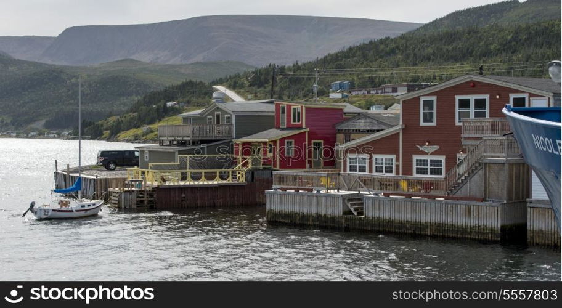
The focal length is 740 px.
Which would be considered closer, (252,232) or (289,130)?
(252,232)

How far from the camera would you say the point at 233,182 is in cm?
5438

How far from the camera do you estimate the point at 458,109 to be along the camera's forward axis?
42.2 metres

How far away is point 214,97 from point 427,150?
3877 centimetres

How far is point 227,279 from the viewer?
1158 inches

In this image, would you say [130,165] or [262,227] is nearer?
[262,227]

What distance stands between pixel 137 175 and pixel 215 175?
632 cm

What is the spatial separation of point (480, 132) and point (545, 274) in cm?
1085

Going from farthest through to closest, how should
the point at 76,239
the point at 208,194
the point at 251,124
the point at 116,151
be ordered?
the point at 116,151 > the point at 251,124 > the point at 208,194 > the point at 76,239

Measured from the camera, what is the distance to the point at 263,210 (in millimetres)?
51406

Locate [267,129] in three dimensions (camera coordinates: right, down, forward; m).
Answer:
(-1.14, -2.14, 63.91)

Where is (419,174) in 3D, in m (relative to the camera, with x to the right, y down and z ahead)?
(8.16, 1.18, 43.91)

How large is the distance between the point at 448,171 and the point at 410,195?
14.6 ft

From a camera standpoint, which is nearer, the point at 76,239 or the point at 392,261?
the point at 392,261

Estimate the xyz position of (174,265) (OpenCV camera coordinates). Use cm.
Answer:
(-469, 488, 3266)

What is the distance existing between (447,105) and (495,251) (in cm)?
1140

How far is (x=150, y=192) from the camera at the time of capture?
5253cm

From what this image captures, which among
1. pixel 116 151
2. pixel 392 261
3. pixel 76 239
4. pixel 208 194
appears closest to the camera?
pixel 392 261

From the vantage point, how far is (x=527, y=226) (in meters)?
35.3

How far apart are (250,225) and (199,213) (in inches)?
273

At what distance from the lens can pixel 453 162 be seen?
138ft

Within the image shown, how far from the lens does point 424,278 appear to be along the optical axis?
29.1 meters

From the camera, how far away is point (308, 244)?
36.9 meters
